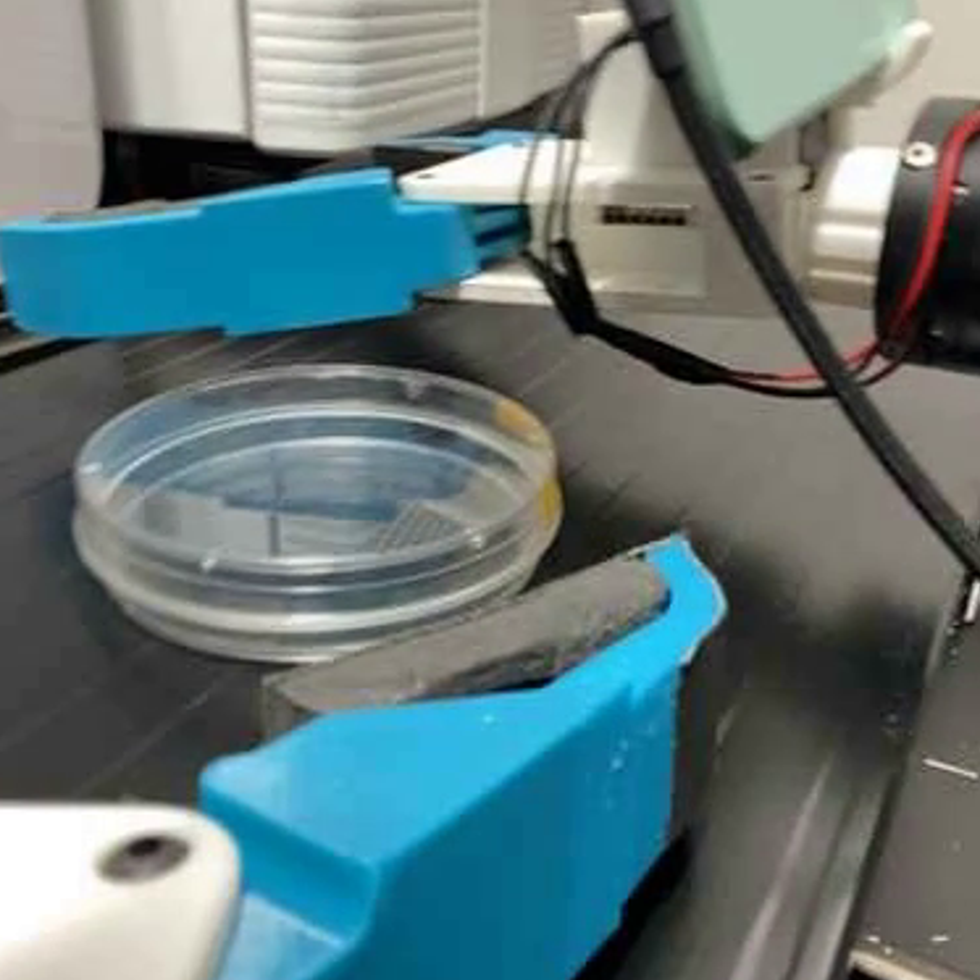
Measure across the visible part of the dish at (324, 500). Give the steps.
Real size ≈ 8.7 cm
Edges: (74, 513), (560, 513)
Size in pixels = 560 - 74 = 486 px
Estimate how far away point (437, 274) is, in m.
0.270
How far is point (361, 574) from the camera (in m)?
0.190
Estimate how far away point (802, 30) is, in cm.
20.1
